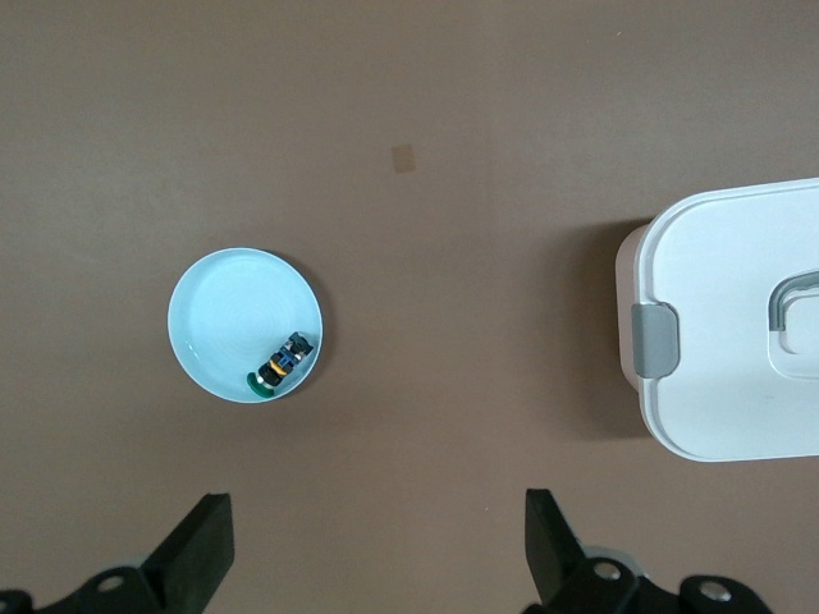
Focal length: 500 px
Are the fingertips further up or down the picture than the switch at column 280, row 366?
down
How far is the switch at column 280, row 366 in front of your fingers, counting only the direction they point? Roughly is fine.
approx. 40 centimetres
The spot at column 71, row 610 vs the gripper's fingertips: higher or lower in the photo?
lower
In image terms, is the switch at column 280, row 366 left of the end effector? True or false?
true
